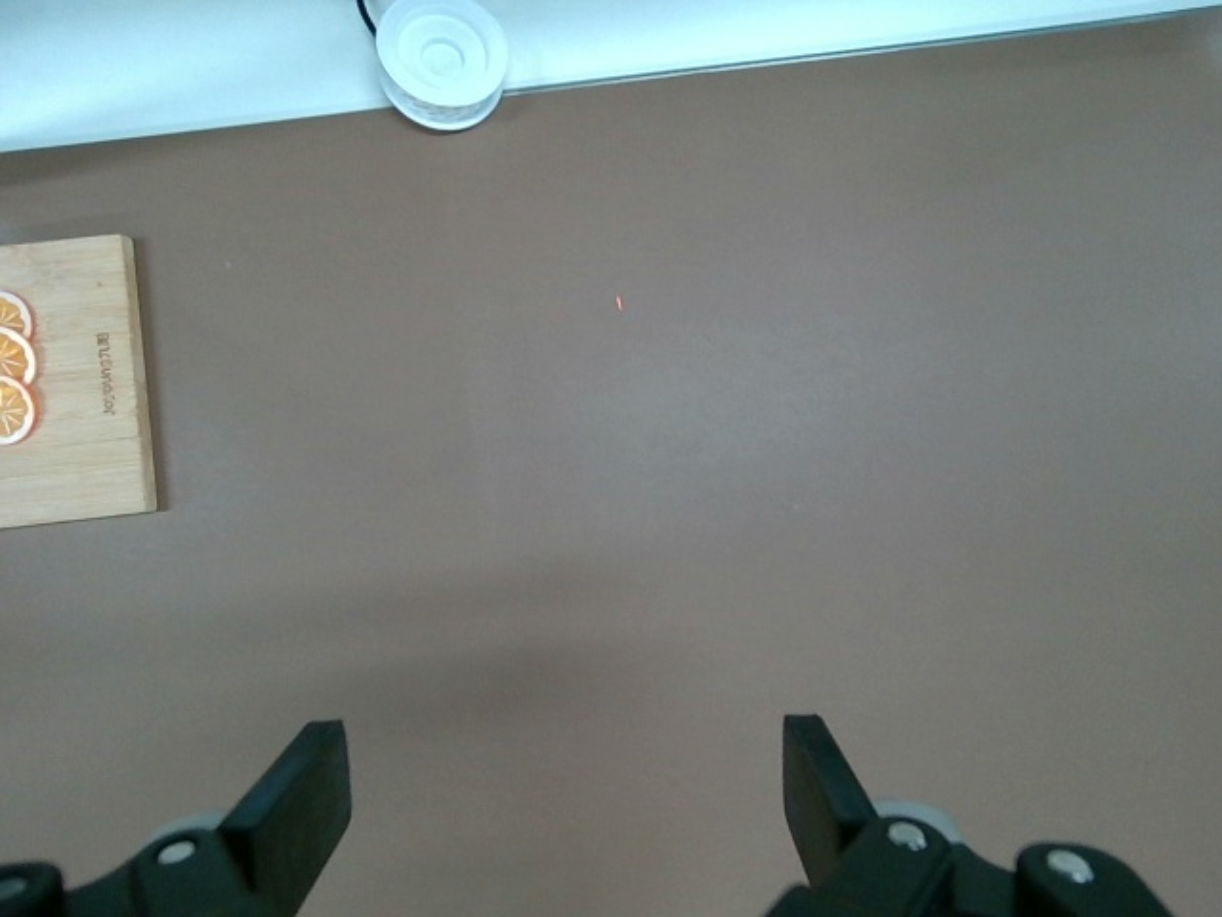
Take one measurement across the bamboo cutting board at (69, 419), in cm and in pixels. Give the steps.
True size: about 23.9 cm
Edge pixels: (52, 241), (79, 518)
Size in the image = sqrt((79 - 52)^2 + (518 - 241)^2) = 278 px
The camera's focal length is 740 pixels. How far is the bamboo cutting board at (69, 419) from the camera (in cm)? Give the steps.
Depth = focal length * true size / size in the image = 740 * 23.9 / 278 = 63.6 cm
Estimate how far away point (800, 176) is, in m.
0.642
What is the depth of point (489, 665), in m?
0.630
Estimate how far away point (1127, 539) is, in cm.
62.9
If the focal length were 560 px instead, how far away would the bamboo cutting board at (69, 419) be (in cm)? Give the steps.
Depth = focal length * true size / size in the image = 560 * 23.9 / 278 = 48.1 cm
